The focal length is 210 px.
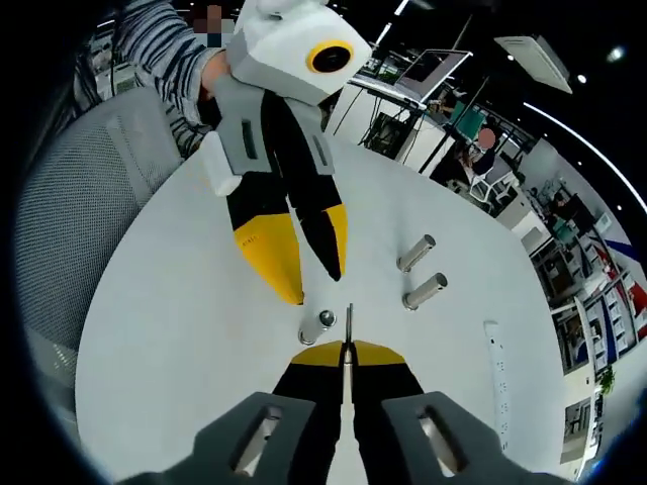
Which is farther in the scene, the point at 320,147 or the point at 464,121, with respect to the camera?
the point at 464,121

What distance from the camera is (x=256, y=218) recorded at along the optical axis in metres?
0.090

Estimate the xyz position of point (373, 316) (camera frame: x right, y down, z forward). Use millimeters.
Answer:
(42, 80, 236)

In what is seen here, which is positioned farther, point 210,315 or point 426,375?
point 426,375

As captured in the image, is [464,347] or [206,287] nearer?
[206,287]

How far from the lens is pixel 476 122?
3.952ft

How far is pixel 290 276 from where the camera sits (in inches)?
3.89

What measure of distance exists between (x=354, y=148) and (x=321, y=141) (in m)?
0.405

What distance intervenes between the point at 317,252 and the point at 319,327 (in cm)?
5.9

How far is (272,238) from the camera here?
93 millimetres

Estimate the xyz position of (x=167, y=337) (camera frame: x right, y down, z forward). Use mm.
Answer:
(-155, 82, 136)

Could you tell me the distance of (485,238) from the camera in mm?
514

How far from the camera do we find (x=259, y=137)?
0.095 meters

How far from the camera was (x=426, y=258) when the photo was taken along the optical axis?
13.32 inches

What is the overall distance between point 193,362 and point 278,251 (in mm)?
146

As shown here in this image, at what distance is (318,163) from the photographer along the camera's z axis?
0.129 m

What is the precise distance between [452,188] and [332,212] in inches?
100.20
